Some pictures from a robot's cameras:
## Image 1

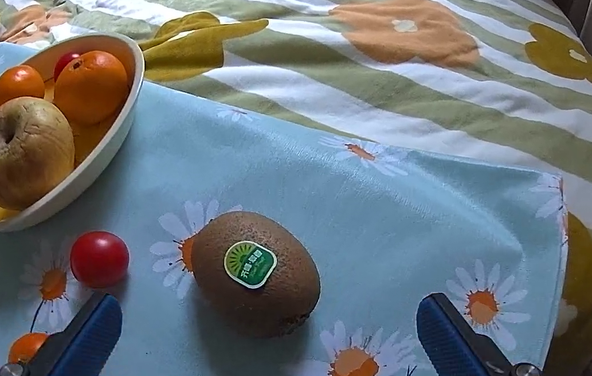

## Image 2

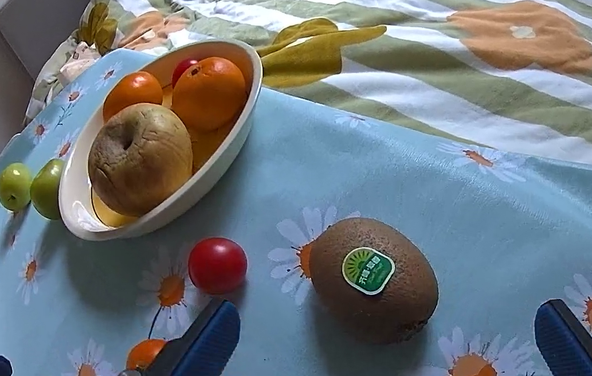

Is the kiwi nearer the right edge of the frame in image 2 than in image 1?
Yes

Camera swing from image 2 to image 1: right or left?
Right

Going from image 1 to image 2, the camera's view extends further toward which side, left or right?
Left

